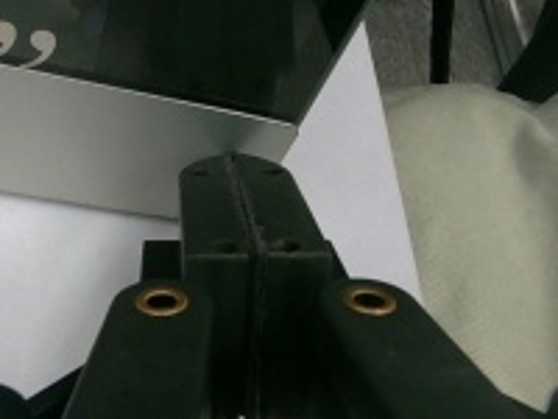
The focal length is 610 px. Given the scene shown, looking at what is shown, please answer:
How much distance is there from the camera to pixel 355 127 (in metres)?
0.144

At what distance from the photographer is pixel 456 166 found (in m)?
0.214

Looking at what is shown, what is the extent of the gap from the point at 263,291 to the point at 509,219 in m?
0.145

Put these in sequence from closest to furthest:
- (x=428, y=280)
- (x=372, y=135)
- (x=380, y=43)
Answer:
(x=372, y=135), (x=428, y=280), (x=380, y=43)

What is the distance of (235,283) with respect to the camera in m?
0.080

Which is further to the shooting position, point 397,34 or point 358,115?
point 397,34

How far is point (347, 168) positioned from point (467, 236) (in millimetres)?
77

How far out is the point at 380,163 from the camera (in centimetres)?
14.2

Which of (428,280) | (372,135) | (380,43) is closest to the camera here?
(372,135)

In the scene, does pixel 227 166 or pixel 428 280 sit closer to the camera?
pixel 227 166

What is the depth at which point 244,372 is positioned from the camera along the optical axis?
0.084 meters

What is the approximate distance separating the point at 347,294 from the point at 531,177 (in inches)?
6.20

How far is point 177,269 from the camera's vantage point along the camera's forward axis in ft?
0.291

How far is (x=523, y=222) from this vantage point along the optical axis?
20.5 centimetres

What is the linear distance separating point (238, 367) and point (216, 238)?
18 millimetres

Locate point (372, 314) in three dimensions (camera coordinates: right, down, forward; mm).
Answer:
(11, 12, 73)

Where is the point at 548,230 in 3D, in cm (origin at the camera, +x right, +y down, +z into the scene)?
(8.3, 0.7, 20.3)

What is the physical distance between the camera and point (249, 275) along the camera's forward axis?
0.080 m

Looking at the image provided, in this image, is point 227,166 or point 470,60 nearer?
point 227,166

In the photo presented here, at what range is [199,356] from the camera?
64mm

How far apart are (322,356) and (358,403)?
0.035 ft

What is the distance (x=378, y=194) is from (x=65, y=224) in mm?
69

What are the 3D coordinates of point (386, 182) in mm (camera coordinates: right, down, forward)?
(23, -6, 140)
